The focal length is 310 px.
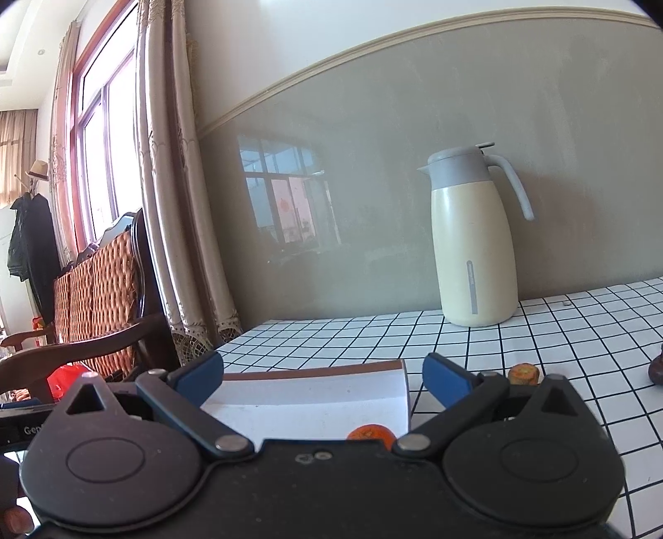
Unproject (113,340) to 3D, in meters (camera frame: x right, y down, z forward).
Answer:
(-0.525, 0.147, 0.627)

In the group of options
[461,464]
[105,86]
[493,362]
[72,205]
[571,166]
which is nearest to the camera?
[461,464]

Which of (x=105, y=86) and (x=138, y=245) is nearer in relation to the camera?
(x=138, y=245)

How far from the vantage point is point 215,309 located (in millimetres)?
722

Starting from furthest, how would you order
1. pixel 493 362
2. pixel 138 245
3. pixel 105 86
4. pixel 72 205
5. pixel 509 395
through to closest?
pixel 72 205 → pixel 105 86 → pixel 138 245 → pixel 493 362 → pixel 509 395

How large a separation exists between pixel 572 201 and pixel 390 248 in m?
0.367

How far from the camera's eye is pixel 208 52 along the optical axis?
0.695 metres

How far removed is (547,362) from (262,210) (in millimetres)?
638

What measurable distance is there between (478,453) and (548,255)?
1.769ft

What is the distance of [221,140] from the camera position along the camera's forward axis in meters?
0.722

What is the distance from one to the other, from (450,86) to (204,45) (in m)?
0.752

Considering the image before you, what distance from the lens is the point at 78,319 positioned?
1111 millimetres

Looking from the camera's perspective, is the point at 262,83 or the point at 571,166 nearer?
the point at 571,166

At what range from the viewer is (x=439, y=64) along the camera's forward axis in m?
0.449

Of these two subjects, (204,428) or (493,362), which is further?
(493,362)

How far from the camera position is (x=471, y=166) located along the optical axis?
1.262 feet

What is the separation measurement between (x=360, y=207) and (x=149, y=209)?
20.50 inches

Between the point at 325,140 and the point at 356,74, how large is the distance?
0.524ft

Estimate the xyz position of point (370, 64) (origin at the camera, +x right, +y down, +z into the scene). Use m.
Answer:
(0.091, -0.437, 0.509)

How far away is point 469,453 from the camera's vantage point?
5.0cm

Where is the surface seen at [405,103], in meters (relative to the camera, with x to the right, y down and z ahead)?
(0.151, -0.334, 0.501)

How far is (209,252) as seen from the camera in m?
0.707

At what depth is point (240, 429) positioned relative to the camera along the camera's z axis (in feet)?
0.960
